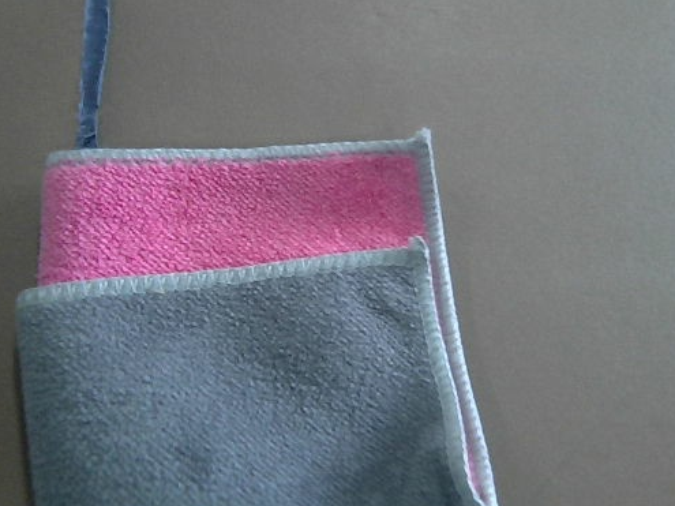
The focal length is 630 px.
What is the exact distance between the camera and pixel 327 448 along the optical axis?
0.204m

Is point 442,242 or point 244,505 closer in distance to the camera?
point 244,505

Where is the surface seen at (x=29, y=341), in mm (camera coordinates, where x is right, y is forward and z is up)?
(-96, 199, -28)

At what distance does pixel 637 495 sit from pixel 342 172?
0.505ft

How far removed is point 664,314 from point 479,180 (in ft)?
0.276

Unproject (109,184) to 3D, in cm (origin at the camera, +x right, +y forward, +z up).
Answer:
(-7.6, 21.1, 2.3)

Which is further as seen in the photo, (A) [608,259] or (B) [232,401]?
(A) [608,259]

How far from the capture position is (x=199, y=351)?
0.204m

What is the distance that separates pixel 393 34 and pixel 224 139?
0.075 meters

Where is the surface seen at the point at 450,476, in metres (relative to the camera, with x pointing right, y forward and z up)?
(0.037, 0.207, -0.073)

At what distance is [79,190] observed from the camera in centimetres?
20.9

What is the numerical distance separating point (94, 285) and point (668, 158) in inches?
8.36

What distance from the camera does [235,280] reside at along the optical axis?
209mm

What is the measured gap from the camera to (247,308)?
8.19 inches

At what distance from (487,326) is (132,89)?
151 millimetres

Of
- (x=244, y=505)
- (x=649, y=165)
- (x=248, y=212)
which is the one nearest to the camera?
(x=244, y=505)

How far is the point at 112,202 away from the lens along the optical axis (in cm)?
21.0

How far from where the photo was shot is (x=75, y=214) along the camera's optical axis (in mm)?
208

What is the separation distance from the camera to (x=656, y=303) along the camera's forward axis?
0.233m

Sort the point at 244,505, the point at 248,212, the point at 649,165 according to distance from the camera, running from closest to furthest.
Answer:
the point at 244,505 → the point at 248,212 → the point at 649,165

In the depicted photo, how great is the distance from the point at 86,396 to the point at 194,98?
0.106 meters

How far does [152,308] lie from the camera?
0.204 meters

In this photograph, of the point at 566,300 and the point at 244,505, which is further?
the point at 566,300
